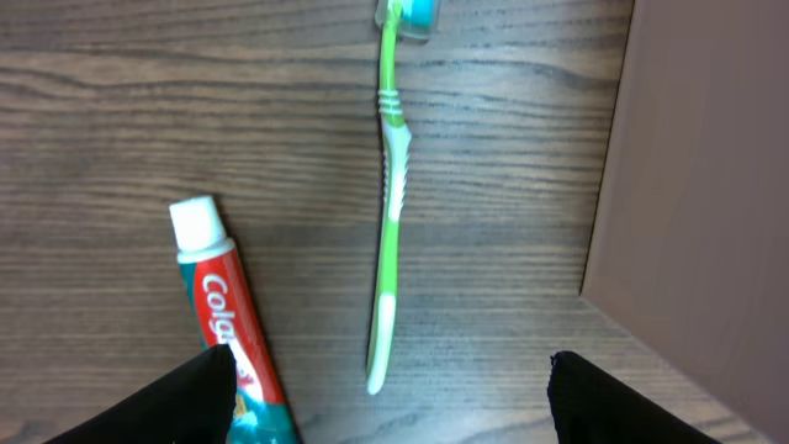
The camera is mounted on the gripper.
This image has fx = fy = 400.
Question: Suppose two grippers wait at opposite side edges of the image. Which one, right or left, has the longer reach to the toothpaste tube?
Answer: right

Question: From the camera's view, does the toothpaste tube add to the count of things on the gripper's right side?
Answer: no

